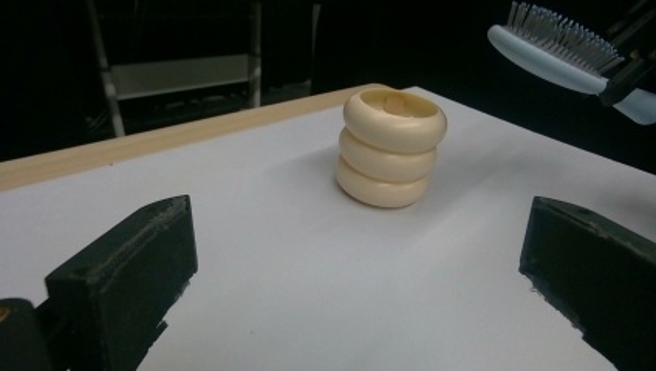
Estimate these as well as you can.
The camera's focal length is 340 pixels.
Need depth of the point at x=477, y=231 from the camera. In centimetres, please. Leave out the unit. -> 34.4
In this picture, how far from the camera is the point at x=565, y=39 in centimetres? Leave out the unit. -> 27.3
i need the depth for the point at x=319, y=70
In centimetres, please. Leave out the unit. -> 166.7
Which one is deeper in the image, the point at x=181, y=118 or the point at x=223, y=189? -> point at x=181, y=118
Could you work out the distance between the point at x=319, y=70 and the point at x=477, y=231 in centimetres? Leave out the unit. -> 147.4
